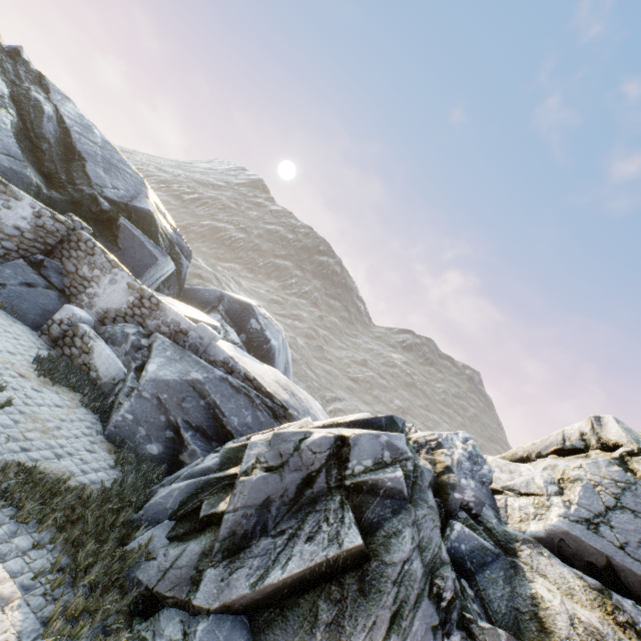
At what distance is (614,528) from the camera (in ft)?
14.1

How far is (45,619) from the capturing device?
145 inches

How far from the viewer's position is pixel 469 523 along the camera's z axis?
5.06m

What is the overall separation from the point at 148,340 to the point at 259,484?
6.71m

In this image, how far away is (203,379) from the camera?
861 cm

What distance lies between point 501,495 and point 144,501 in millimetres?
6626

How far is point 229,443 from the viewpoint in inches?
308

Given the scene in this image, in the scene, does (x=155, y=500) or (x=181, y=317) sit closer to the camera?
(x=155, y=500)

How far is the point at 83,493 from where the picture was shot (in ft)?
17.8

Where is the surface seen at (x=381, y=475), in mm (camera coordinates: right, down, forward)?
(1004, 2565, 5312)

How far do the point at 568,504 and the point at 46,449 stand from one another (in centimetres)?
873

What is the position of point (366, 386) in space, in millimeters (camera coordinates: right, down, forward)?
(8189, 11789, 57594)

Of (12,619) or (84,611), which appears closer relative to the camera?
(12,619)

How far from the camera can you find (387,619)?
150 inches

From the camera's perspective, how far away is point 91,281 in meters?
10.7

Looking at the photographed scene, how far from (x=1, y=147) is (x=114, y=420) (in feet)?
35.0

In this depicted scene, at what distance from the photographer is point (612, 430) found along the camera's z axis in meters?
5.85

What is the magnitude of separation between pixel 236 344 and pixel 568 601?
15188mm

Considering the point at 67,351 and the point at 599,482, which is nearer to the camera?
the point at 599,482

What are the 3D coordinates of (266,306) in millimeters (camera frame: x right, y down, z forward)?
(-10428, -2631, 62375)

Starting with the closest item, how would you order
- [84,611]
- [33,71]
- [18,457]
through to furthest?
[84,611]
[18,457]
[33,71]

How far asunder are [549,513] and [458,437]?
7.51 ft

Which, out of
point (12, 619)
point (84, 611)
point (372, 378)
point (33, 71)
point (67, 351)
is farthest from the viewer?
point (372, 378)
